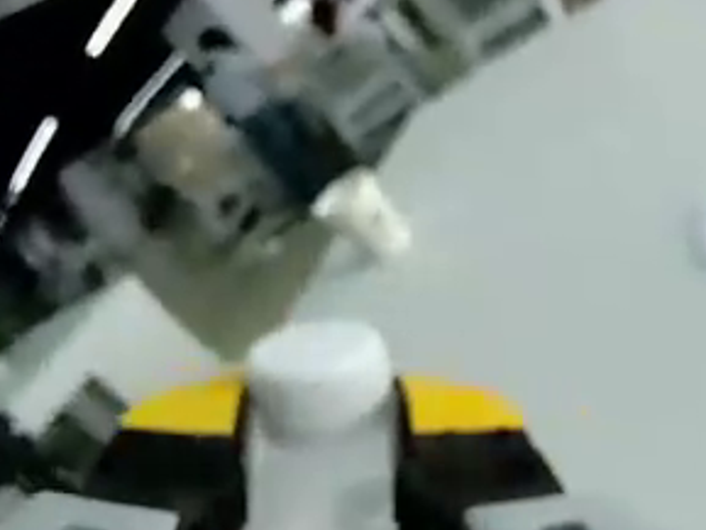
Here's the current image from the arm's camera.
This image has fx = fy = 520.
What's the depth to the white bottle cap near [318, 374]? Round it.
Roughly 11 cm

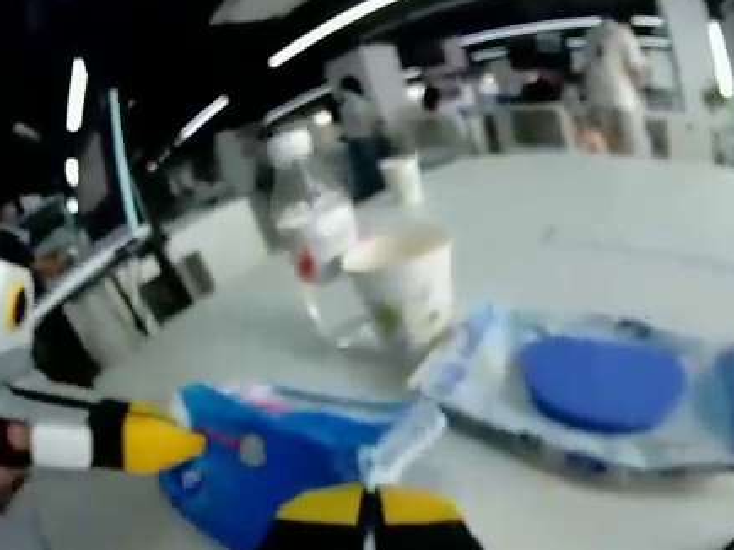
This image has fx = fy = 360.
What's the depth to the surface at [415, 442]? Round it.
Roughly 12 cm

